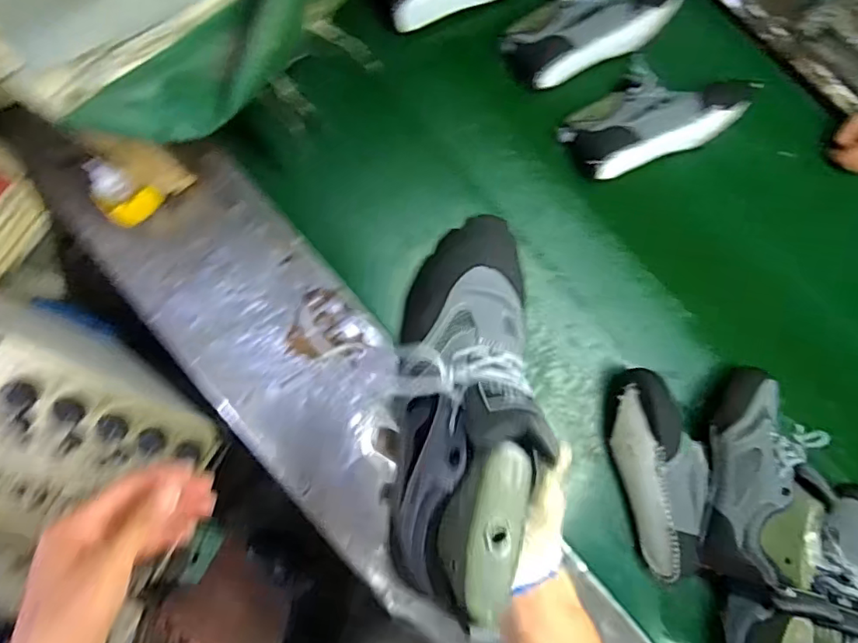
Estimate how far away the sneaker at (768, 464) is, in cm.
71.3
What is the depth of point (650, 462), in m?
0.712
